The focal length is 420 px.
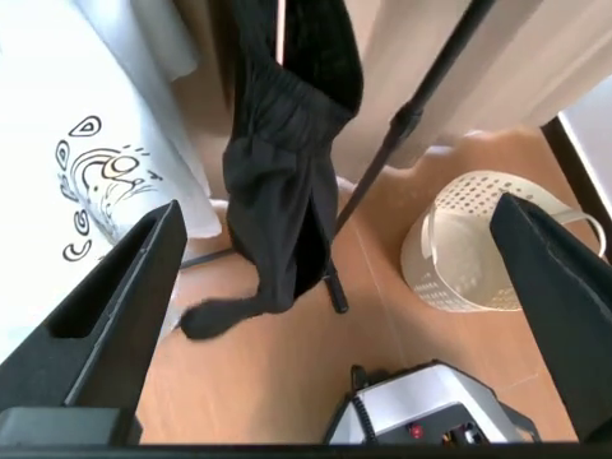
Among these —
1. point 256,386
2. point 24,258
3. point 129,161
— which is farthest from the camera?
point 256,386

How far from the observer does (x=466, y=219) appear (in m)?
1.39

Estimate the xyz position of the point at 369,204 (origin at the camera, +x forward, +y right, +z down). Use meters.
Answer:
(1.451, 0.220, -0.087)

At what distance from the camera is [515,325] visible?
4.535ft

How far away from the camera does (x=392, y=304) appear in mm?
1348

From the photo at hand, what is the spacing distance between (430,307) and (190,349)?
77.0cm

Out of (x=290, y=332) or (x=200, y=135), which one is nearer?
(x=200, y=135)

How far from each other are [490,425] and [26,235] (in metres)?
1.05

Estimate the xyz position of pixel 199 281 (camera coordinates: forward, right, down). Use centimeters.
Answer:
(129.3, -33.3, 16.1)

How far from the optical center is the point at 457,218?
138.2 cm

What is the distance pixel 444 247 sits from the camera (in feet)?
4.46

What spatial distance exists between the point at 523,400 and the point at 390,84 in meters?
1.10

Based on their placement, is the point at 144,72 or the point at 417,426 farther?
the point at 417,426

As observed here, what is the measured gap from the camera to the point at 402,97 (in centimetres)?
95.8

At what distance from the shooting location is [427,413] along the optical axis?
1.01 metres

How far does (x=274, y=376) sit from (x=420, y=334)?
482 millimetres

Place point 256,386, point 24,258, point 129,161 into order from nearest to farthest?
point 24,258, point 129,161, point 256,386

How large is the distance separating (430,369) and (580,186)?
980 mm

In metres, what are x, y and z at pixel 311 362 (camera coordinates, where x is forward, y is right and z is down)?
(1.261, 0.017, 0.407)

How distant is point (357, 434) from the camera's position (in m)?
0.98

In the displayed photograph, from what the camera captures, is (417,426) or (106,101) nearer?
(106,101)

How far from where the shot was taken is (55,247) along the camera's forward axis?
0.40 metres

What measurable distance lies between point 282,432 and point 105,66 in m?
1.10
